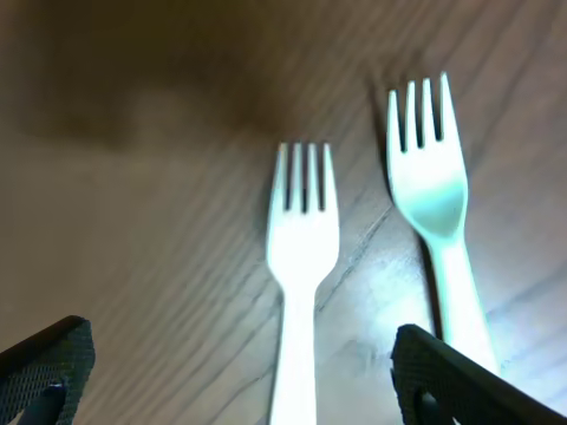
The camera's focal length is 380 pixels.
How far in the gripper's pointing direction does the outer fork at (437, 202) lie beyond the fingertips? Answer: Roughly 5.5 cm ahead of the tips.
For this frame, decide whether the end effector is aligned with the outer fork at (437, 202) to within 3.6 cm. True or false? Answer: False.
